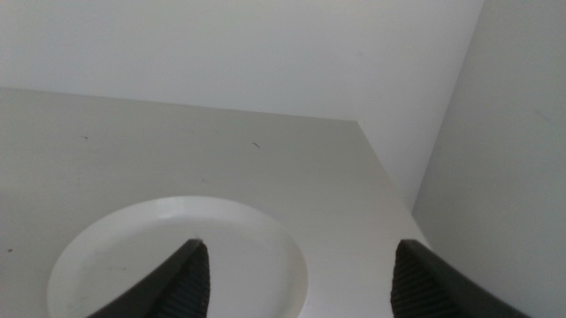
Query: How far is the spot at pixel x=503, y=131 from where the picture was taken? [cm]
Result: ~52.5cm
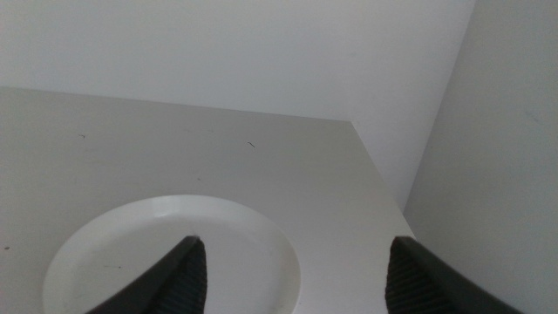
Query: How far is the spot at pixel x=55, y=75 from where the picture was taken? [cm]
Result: ~58.6cm
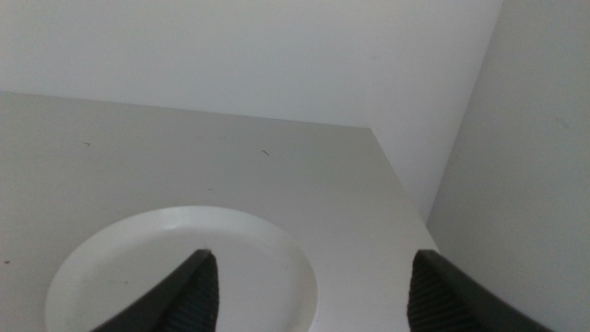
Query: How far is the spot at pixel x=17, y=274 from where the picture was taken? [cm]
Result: ~31.4cm
